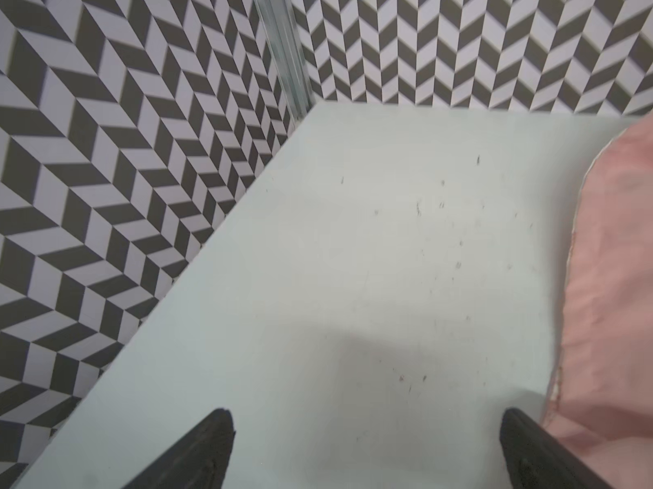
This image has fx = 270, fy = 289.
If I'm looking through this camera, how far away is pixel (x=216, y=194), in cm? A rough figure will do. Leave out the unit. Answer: 40
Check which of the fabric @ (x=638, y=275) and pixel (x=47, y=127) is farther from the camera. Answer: pixel (x=47, y=127)
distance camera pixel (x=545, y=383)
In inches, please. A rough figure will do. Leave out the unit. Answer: 6
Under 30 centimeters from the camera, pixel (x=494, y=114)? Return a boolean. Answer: False
